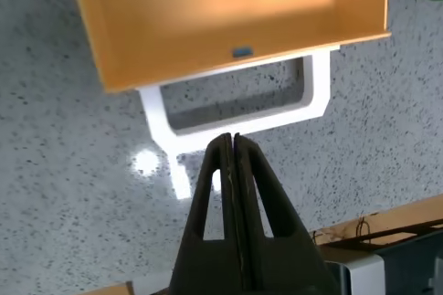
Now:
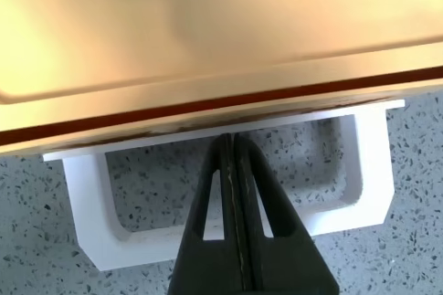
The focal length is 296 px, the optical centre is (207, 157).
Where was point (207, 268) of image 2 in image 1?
on the gripper
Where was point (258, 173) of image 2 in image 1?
on the gripper
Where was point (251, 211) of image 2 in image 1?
on the gripper
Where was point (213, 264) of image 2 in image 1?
on the gripper
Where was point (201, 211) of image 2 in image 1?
on the gripper
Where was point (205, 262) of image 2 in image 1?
on the gripper
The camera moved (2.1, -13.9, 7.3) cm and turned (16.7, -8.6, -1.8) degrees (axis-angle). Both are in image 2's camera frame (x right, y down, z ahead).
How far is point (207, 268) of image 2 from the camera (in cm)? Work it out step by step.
Same point in image 1: it moves with the camera, so can't triangulate
Depth: about 7.1 cm
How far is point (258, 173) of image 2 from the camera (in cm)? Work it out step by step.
Same point in image 1: it moves with the camera, so can't triangulate
Depth: about 10.4 cm
